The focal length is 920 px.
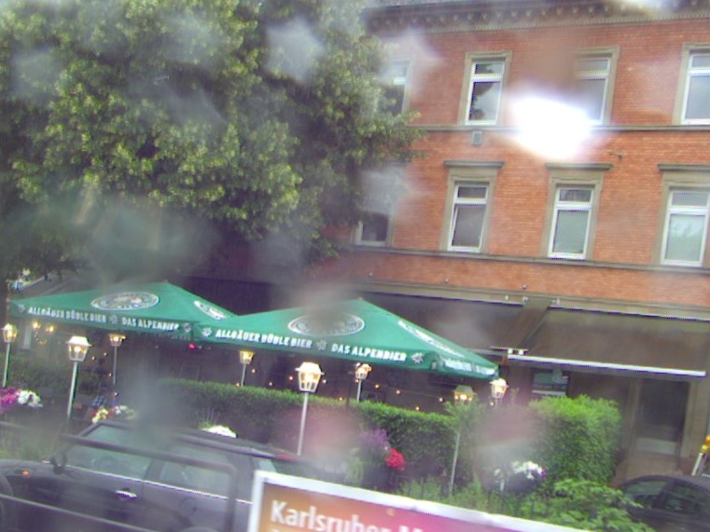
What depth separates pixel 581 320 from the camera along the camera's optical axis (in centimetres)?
2450

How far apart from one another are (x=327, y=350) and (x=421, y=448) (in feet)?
19.0

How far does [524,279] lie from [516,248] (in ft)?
2.78

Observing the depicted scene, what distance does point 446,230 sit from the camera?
26.8 m

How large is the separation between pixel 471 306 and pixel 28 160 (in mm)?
12341

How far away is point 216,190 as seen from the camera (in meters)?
19.1

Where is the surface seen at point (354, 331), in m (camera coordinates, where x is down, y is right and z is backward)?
(0.97, -0.03, -14.36)

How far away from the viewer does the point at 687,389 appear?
24576 mm

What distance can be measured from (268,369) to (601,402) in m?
11.1

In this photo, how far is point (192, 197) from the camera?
1873 cm

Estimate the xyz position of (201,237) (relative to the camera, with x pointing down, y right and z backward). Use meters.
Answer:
(-0.67, -3.67, -21.84)

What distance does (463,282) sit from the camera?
26.4 meters

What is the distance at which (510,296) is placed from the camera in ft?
84.7

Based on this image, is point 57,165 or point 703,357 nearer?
point 57,165

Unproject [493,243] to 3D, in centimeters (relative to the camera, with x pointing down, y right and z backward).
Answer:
(-55, 371, -2623)

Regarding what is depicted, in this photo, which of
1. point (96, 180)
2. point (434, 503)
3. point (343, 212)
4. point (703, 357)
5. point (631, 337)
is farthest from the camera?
point (343, 212)

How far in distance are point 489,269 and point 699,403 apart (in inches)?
248

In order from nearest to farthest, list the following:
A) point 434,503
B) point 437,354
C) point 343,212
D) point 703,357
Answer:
1. point 434,503
2. point 437,354
3. point 703,357
4. point 343,212

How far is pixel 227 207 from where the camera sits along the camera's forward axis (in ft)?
65.9

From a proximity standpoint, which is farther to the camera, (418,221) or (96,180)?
(418,221)

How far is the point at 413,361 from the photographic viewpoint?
13233mm

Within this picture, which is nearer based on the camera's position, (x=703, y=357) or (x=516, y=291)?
(x=703, y=357)

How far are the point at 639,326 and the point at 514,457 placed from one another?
1278 cm
